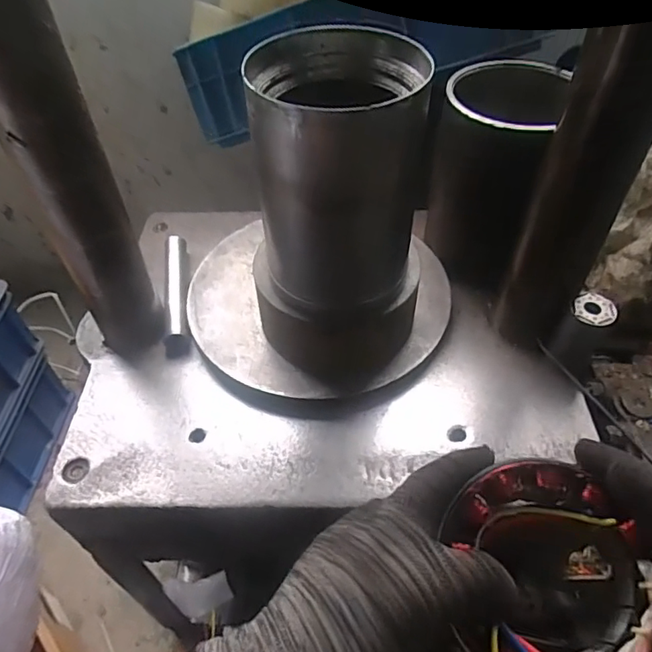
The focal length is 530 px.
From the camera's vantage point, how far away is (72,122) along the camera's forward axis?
370 millimetres

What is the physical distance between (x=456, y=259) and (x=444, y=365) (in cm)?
13.0

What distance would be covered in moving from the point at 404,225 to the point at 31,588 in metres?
0.42

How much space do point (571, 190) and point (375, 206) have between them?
0.15 meters

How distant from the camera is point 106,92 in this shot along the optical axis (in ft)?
3.06

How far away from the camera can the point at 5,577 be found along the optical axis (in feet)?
1.28

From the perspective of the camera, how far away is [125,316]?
1.675 feet

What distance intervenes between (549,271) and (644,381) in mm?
238

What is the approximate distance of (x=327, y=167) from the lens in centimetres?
32.7

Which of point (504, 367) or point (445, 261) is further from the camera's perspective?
point (445, 261)

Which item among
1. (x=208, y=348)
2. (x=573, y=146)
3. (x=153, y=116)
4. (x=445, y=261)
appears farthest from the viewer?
(x=153, y=116)

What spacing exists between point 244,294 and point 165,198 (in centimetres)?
65.4

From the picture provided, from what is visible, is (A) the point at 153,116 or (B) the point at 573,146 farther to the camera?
(A) the point at 153,116

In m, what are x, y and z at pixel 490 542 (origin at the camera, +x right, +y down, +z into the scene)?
(0.175, 0.230, 0.561)

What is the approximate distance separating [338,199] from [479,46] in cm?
36.7

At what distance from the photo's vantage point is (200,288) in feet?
1.80

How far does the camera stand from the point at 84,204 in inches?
16.47

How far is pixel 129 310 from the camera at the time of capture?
0.51 meters

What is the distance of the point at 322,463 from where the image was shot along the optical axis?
0.44 meters

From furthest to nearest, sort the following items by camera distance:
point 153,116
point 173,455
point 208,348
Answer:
point 153,116
point 208,348
point 173,455

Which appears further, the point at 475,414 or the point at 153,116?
the point at 153,116

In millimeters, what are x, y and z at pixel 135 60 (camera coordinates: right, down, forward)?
(-330, -460, 915)

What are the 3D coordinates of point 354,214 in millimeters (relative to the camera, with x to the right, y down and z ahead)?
(19, -76, 359)
